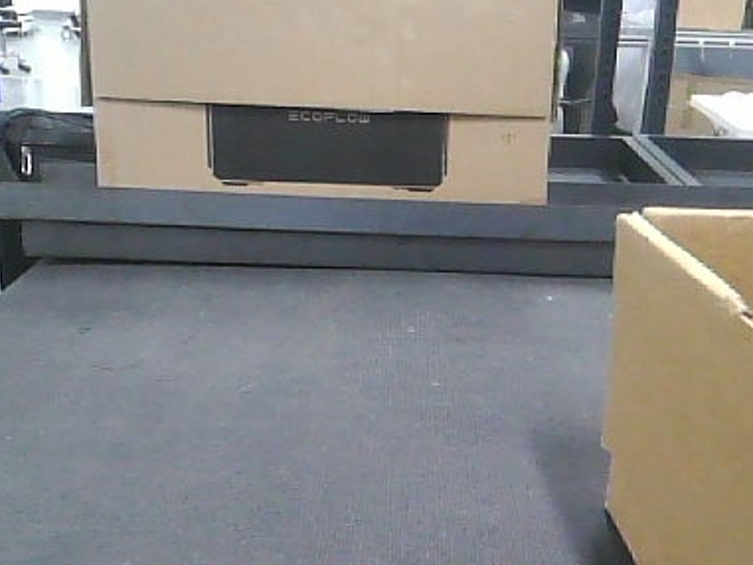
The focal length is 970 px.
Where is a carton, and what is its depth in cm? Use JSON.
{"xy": [271, 80], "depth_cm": 95.2}
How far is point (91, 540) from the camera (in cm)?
56.3
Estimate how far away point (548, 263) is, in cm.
102.6
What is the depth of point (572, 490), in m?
0.635
